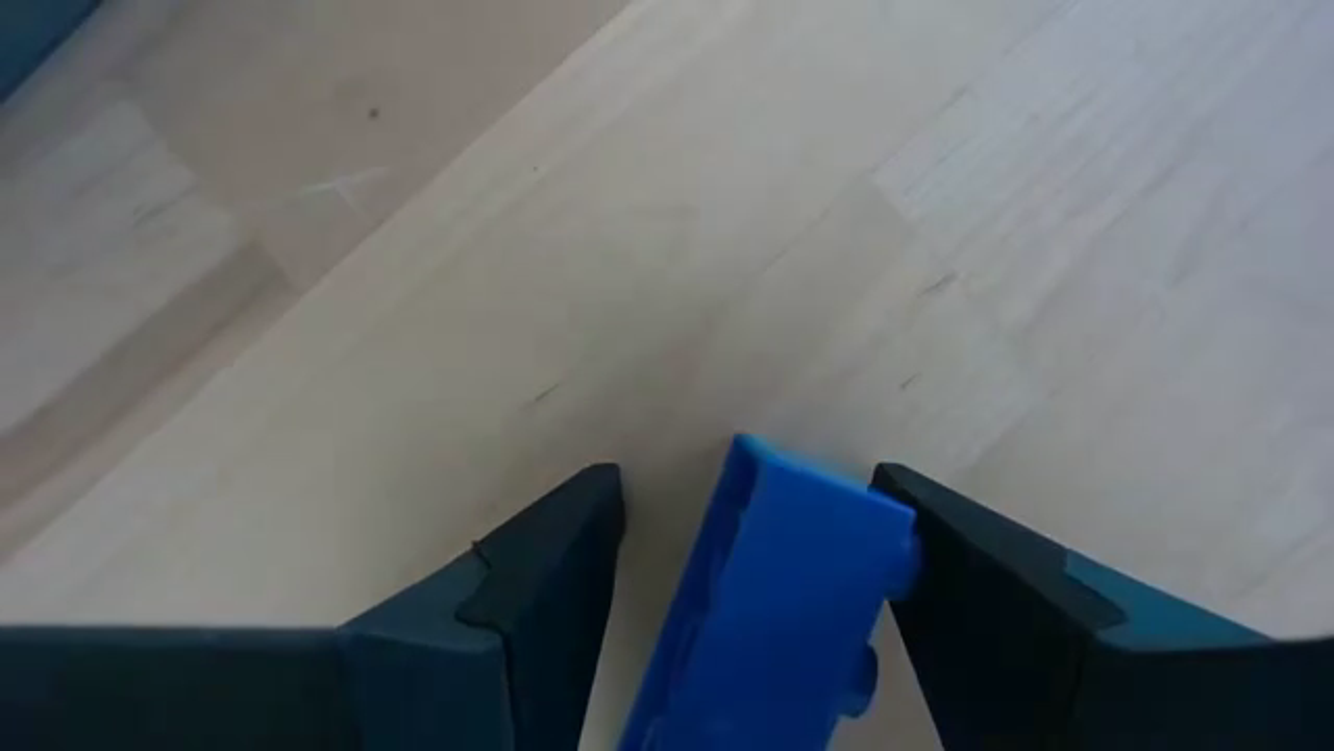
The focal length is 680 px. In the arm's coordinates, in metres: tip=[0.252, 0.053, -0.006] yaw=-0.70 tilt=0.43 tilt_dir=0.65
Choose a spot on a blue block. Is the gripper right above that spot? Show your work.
Blue block: pixel (782, 585)
Where the gripper would land: (735, 497)
Offset right in the picture ≈ 0.000 m
Offset up in the picture ≈ -0.008 m
Picture right, in the arm's axes = (cos(yaw), sin(yaw)) = (cos(-0.70), sin(-0.70)) = (0.765, -0.644)
Picture up, in the arm's axes = (-sin(yaw), cos(yaw)) = (0.644, 0.765)
Move = offset right × picture right + offset up × picture up = 0.000 × (0.765, -0.644) + (-0.008) × (0.644, 0.765) = (-0.005, -0.006) m
New position = tip + move = (0.252, 0.053) + (-0.005, -0.006) = (0.247, 0.047) m
Length of the move = √((-0.005)² + (-0.006)²) = 0.008 m
Lined up (within 0.02 m)? 0.008 < 0.02, so yes
